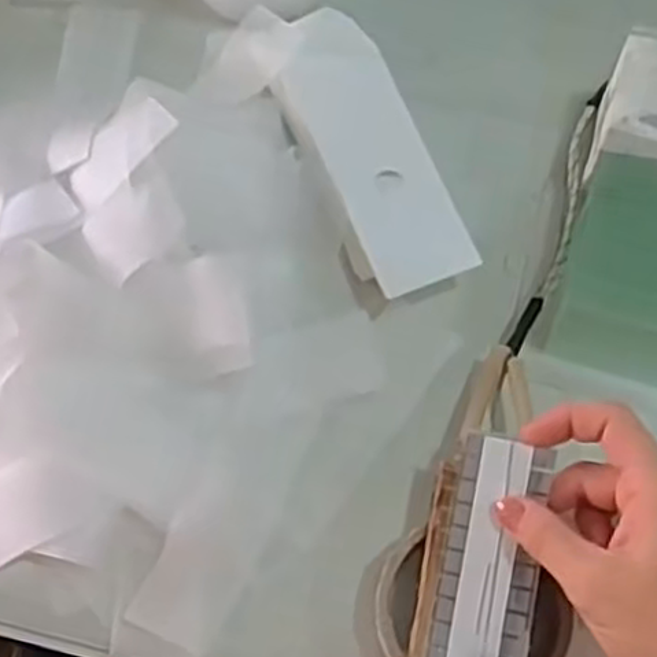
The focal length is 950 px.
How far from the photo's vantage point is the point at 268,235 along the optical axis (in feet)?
1.603

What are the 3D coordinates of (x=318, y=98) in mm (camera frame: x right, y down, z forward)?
(-5, -124, 519)

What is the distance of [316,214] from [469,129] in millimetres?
113

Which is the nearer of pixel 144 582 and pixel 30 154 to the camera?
pixel 144 582

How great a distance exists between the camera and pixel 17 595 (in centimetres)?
45.3

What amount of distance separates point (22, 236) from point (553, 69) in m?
0.312

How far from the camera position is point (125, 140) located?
19.18 inches

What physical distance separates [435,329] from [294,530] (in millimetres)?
128

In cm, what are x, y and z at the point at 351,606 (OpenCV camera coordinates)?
(1.1, 13.7, 45.9)

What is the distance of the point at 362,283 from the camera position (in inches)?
19.69

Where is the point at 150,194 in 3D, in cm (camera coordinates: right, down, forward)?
(-8.8, -6.6, 47.0)

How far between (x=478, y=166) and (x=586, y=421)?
7.47 inches

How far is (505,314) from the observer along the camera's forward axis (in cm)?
50.4

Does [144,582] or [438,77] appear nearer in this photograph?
[144,582]

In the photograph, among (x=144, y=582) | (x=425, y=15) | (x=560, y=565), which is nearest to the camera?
(x=560, y=565)

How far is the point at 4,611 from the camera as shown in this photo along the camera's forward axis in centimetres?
45.3

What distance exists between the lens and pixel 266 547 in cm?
46.0

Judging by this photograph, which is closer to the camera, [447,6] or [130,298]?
[130,298]

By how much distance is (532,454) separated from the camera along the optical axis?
41.6 centimetres

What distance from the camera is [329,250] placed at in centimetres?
50.0

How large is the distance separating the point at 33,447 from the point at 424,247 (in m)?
0.217

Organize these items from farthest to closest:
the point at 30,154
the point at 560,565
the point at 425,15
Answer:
the point at 425,15, the point at 30,154, the point at 560,565

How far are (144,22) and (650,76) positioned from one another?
29.0 cm
